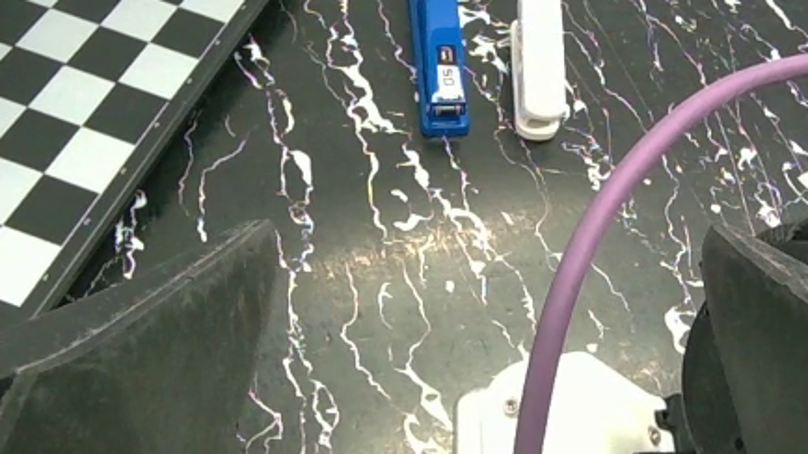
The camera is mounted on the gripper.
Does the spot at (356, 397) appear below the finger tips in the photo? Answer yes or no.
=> Yes.
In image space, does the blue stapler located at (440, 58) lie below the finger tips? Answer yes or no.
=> No.
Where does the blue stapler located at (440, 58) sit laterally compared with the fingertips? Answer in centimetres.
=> The arm's lateral step to align the jaws with the blue stapler located at (440, 58) is 3.7cm left.
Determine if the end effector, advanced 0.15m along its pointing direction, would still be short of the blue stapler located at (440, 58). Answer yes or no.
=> Yes
